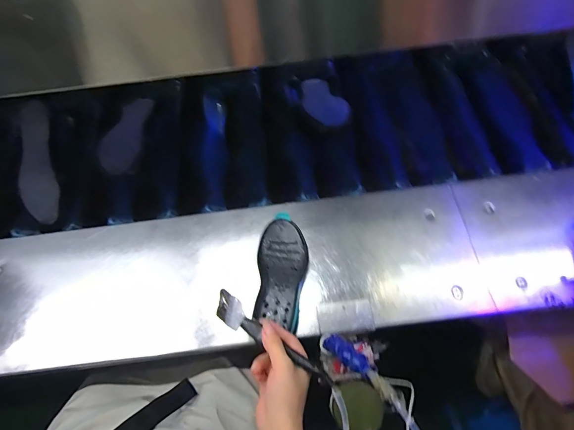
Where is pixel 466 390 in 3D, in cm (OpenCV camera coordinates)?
(58.4, 57.1, 113.0)

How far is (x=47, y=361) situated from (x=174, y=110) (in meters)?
0.56

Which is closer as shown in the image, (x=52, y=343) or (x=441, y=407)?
(x=52, y=343)

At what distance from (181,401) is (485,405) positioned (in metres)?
1.00

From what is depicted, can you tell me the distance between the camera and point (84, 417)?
1.696 feet

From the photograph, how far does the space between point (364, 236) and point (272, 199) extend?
202mm

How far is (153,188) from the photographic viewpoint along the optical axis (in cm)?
71.8

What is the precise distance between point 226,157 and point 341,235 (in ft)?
1.09

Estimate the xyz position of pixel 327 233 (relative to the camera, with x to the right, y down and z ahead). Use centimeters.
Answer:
(7.1, 3.2, 61.6)

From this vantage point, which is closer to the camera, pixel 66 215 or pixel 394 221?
pixel 394 221

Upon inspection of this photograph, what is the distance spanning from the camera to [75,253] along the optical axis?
61.7 cm

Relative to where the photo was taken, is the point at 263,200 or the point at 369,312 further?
the point at 263,200

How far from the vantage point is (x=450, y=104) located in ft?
2.58

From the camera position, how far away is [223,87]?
2.796 feet

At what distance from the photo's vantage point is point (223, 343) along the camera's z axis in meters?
0.55

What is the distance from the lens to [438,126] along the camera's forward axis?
0.81m

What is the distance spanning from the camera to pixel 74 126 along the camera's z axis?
761 millimetres

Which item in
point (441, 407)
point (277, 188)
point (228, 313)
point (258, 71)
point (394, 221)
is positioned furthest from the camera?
point (441, 407)

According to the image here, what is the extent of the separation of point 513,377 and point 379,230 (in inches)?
16.21

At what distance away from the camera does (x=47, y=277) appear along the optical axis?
0.61 meters

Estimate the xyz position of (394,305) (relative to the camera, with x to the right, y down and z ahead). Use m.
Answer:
(0.175, 0.148, 0.567)

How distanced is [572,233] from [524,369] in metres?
0.26

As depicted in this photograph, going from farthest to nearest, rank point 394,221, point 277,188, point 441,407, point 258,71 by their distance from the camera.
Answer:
point 441,407
point 258,71
point 277,188
point 394,221
